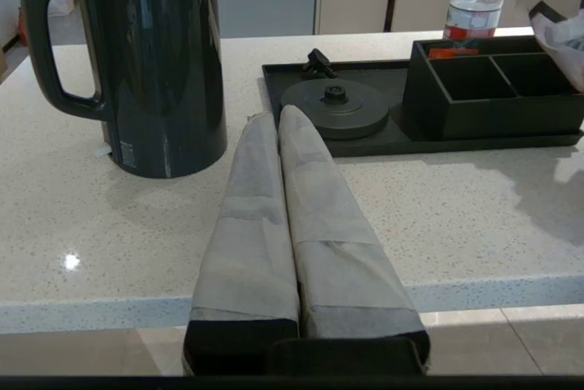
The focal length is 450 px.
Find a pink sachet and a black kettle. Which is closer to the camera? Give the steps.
Pink sachet: at (564, 46), depth ≈ 48.6 cm
Black kettle: at (154, 50), depth ≈ 42.0 cm
Comparison: 42.0 < 48.6
Closer to the camera: black kettle
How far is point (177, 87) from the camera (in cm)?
44.7
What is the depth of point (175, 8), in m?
0.407
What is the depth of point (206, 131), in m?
0.492
